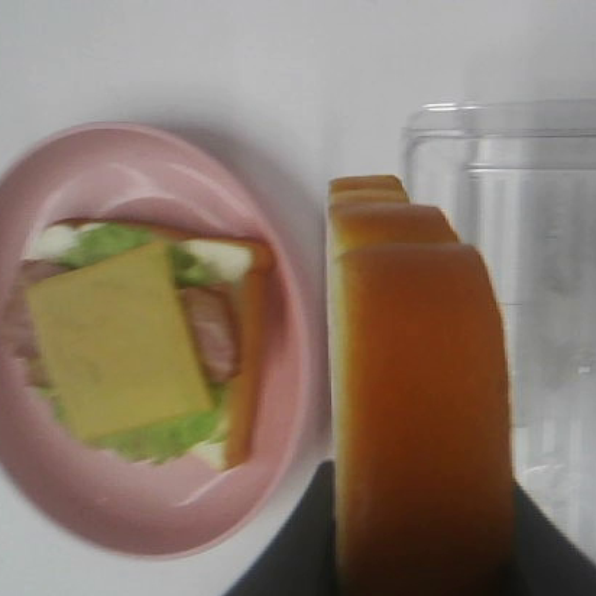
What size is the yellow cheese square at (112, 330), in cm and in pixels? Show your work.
Physical size: about 7.8 cm
Edges: (94, 266), (140, 424)
Apparent size = sqrt((140 - 94)^2 + (424 - 266)^2) = 165 px
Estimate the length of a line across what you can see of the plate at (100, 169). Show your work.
Physical size: about 20.4 cm
Edges: (135, 125), (135, 553)
Apparent size = 553 - 125 = 428 px
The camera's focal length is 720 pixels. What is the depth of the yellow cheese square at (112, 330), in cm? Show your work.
Depth = focal length * physical size / apparent size = 720 * 7.8 / 165 = 34.0 cm
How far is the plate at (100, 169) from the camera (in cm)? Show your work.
Depth = focal length * physical size / apparent size = 720 * 20.4 / 428 = 34.3 cm
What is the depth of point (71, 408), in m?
0.36
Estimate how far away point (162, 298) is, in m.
0.33
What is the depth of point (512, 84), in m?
0.31
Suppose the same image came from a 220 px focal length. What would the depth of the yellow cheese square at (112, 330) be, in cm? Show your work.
Depth = focal length * physical size / apparent size = 220 * 7.8 / 165 = 10.4 cm
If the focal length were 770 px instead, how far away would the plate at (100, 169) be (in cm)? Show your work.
Depth = focal length * physical size / apparent size = 770 * 20.4 / 428 = 36.7 cm
